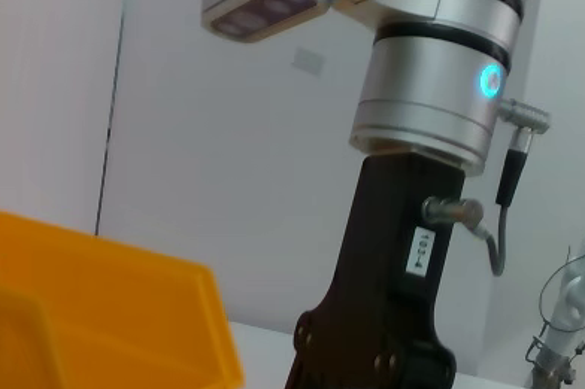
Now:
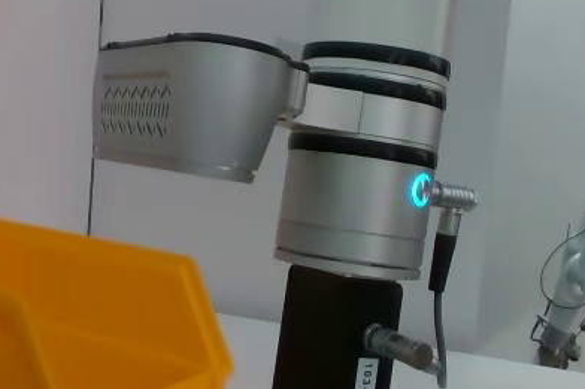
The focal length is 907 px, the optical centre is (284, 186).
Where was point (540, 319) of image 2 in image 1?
[536, 340]
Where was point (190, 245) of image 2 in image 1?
[198, 249]
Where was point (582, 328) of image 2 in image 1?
[578, 352]
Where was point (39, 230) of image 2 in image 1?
[55, 229]
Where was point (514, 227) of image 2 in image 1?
[513, 246]
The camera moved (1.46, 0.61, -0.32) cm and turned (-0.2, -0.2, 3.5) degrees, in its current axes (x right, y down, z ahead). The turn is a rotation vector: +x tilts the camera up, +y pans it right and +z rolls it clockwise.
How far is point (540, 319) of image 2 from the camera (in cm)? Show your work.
Same point in image 1: (536, 340)
Lens distortion: small
Without the rotation = (536, 340) rotated by (0.2, 0.2, -3.5) degrees = (548, 321)
Shift in x = 548 − 540 = 8 px, too small to triangulate
Estimated depth ≈ 200.0 cm
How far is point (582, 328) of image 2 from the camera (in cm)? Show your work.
Same point in image 1: (578, 352)
Lens distortion: small
Without the rotation = (578, 352) rotated by (0.2, 0.2, -3.5) degrees = (591, 331)
Shift in x = 591 − 582 = 9 px, too small to triangulate
Estimated depth ≈ 202.2 cm
